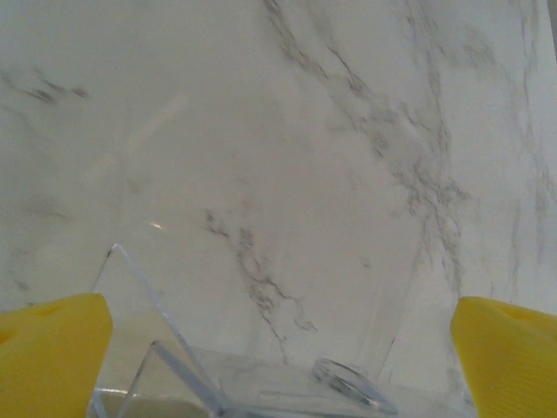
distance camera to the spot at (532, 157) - 31.5 cm
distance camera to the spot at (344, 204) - 19.2 cm
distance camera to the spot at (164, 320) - 14.4 cm
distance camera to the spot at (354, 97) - 18.3 cm
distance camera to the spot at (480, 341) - 8.3 cm
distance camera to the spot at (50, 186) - 11.5 cm
